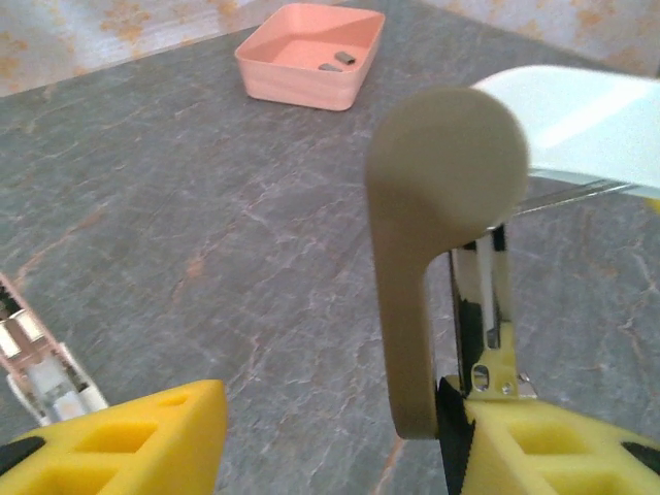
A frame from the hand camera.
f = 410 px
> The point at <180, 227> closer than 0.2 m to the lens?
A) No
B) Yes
A)
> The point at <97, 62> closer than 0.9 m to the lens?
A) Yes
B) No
A)
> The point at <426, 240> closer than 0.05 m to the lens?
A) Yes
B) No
B)
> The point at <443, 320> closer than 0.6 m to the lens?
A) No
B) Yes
B)
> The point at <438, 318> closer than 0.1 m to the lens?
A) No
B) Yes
A)
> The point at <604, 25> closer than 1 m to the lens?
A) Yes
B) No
A)
